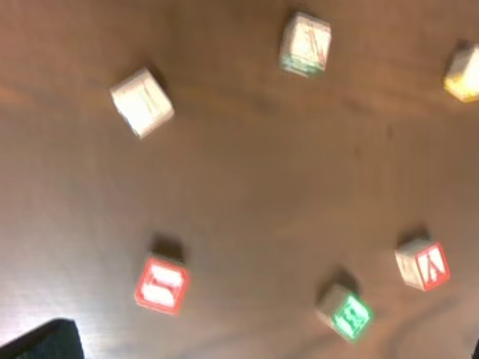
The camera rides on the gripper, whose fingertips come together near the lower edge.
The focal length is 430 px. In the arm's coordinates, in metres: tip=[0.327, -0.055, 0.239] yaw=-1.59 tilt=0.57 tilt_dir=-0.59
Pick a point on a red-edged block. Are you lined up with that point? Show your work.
Red-edged block: pixel (162, 283)
Going straight down, the gripper lands at: (164, 238)
Offset right in the picture ≈ -0.003 m
Offset up in the picture ≈ -0.029 m
Picture right, in the arm's axes = (cos(yaw), sin(yaw)) = (cos(-1.59), sin(-1.59)) = (-0.019, -1.000)
Picture up, in the arm's axes = (-sin(yaw), cos(yaw)) = (1.000, -0.019)
Move = offset right × picture right + offset up × picture up = -0.003 × (-0.019, -1.000) + (-0.029) × (1.000, -0.019) = (-0.029, 0.004) m
Target = tip + move = (0.327, -0.055) + (-0.029, 0.004) = (0.298, -0.051) m
Length of the move = √((-0.029)² + 0.004²) = 0.029 m
Lined up (within 0.02 m)? 0.029 ≥ 0.02, so no
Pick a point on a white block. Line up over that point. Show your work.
White block: pixel (469, 81)
Going straight down, the gripper lands at: (164, 238)
Offset right in the picture ≈ 0.261 m
Offset up in the picture ≈ 0.140 m
Picture right, in the arm's axes = (cos(yaw), sin(yaw)) = (cos(-1.59), sin(-1.59)) = (-0.019, -1.000)
Picture up, in the arm's axes = (-sin(yaw), cos(yaw)) = (1.000, -0.019)
Move = offset right × picture right + offset up × picture up = 0.261 × (-0.019, -1.000) + 0.140 × (1.000, -0.019) = (0.135, -0.264) m
Target = tip + move = (0.327, -0.055) + (0.135, -0.264) = (0.462, -0.319) m
Length of the move = √(0.135² + (-0.264)²) = 0.297 m
Lined up already (within 0.02 m)? 0.297 ≥ 0.02, so no
